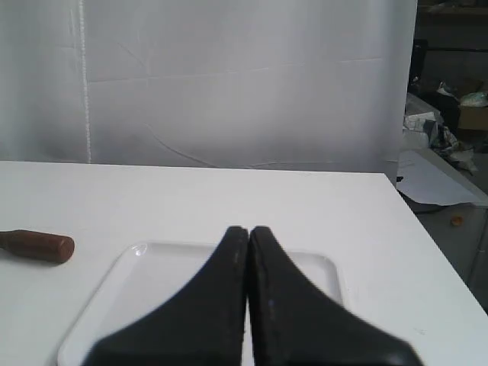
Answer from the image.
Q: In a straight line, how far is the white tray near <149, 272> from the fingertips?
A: 348 millimeters.
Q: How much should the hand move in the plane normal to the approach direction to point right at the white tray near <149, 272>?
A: Left: 107 millimeters, then down: 193 millimeters.
